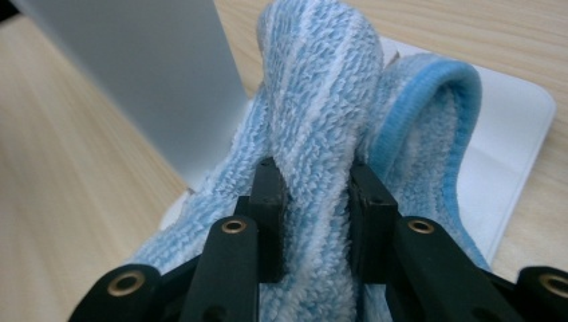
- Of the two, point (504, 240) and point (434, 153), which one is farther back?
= point (504, 240)
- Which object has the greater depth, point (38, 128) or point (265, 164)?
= point (38, 128)
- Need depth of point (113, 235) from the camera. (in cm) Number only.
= 15.1
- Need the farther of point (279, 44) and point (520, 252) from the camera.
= point (520, 252)
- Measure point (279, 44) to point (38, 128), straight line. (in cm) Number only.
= 21.3
